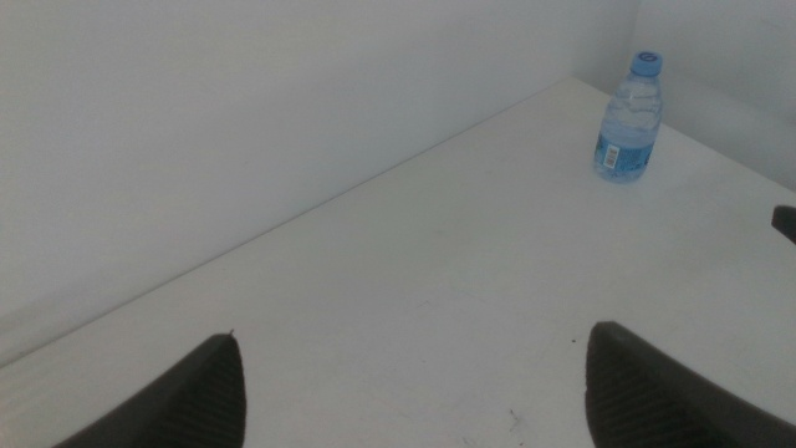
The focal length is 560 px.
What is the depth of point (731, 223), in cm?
65.2
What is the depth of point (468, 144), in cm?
81.9
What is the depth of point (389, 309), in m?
0.62
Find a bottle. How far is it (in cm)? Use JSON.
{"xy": [628, 118], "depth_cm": 64.0}
